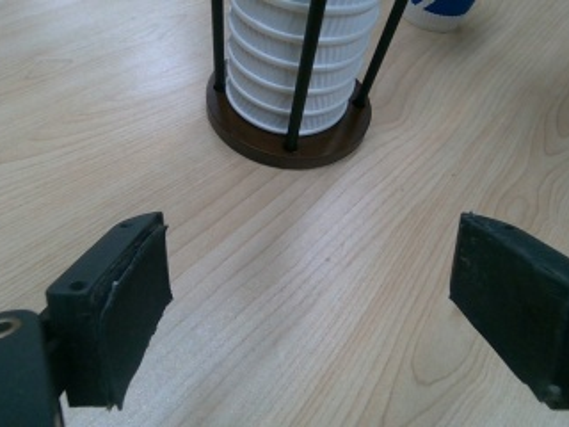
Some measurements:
**Report the depth value at the point at 162,383. [millimetres]**
approx. 155mm

**checking depth order, the point at 98,47 or the point at 536,296 nearer the camera?**
the point at 536,296

**For this image, determine the depth of the point at 463,265. [millimetres]**
approx. 95mm

**what is distance of the point at 537,189 to the camera
[millimetres]**
approx. 252mm

**How far into the scene is the point at 132,237, counting from the camera? [millimetres]**
approx. 82mm

**Estimate the distance from the camera to the point at 48,38. [millimetres]**
approx. 264mm

**How far are the point at 48,38 and the point at 162,383 from each other? [millimetres]**
approx. 250mm

